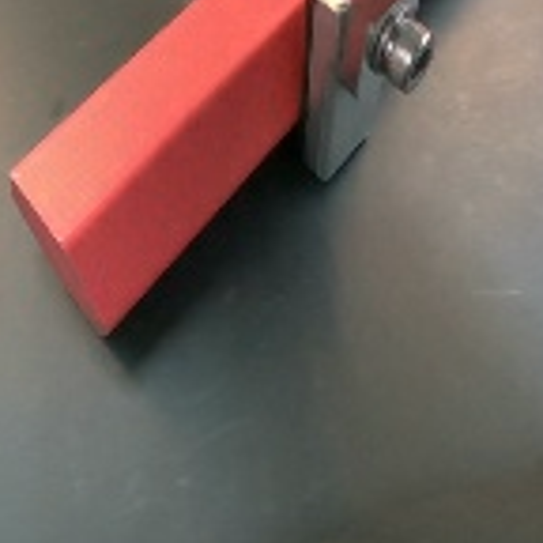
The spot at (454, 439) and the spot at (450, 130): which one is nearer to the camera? It looks like the spot at (454, 439) is nearer.
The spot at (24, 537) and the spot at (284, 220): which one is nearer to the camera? It looks like the spot at (24, 537) is nearer.
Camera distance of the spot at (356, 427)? It's about 12.1 cm away.
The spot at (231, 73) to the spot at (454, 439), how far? ~7.3 cm
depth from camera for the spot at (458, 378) Close to 12.5 cm.
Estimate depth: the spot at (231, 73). Approximately 12.6 cm.
